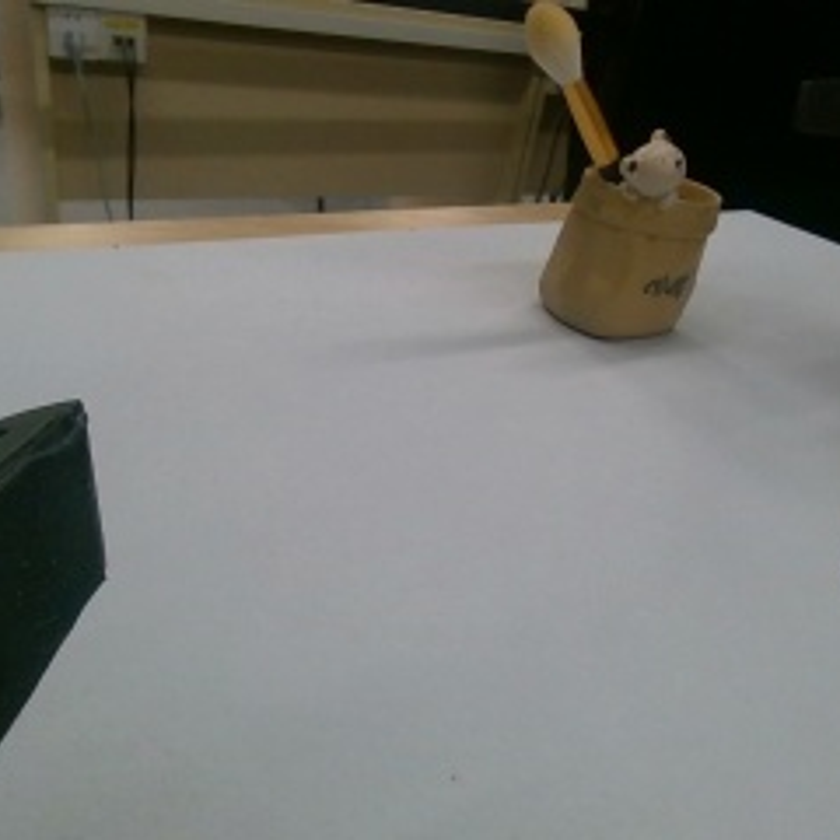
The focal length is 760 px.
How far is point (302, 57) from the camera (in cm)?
163.5
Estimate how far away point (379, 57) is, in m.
1.72
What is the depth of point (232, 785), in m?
0.17
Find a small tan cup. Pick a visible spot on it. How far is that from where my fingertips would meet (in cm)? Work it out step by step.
Where the fingertips would meet: at (462, 433), depth ≈ 11.2 cm
Small tan cup: at (628, 243), depth ≈ 38.5 cm
Forward = object depth - fingertip depth = 38.5 - 11.2 = 27.3 cm
Right of the fingertips ≈ 10.8 cm
Down from the fingertips ≈ -9.2 cm
Total distance = √(forward² + right² + down²) = √(27.3² + 10.8² + (-9.2)²) = 30.8 cm
